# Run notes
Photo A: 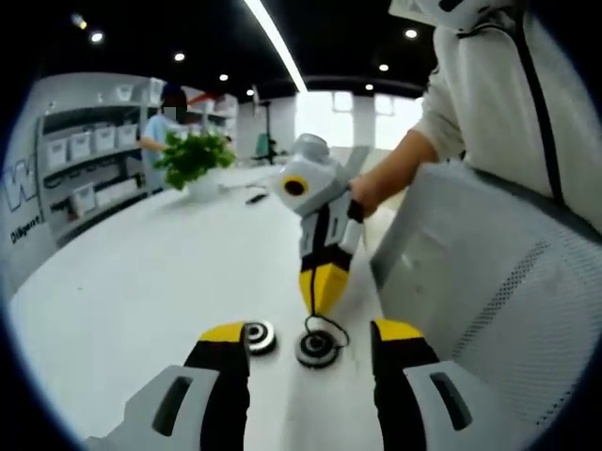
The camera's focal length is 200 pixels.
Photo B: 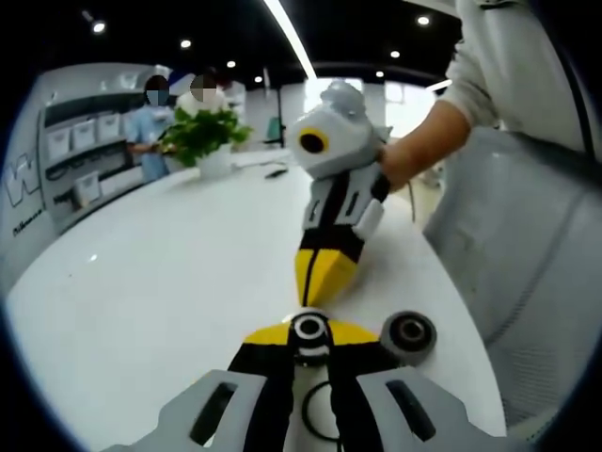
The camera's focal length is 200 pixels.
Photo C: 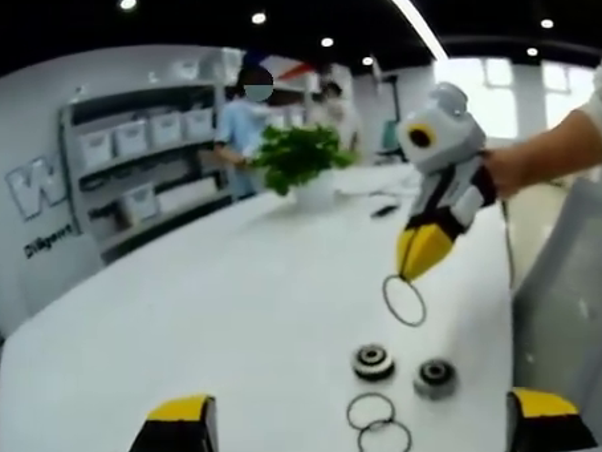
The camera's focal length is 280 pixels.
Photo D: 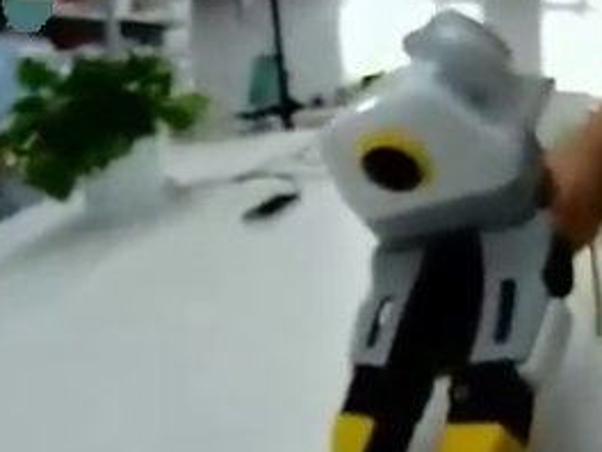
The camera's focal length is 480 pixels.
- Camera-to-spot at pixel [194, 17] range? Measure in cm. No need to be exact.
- 497cm
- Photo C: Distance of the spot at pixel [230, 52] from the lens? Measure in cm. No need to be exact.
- 253cm
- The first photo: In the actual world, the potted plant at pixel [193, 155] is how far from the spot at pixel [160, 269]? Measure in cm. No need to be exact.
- 53cm
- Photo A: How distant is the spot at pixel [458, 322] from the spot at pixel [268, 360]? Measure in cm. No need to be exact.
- 19cm
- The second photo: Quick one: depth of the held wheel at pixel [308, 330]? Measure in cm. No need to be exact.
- 12cm
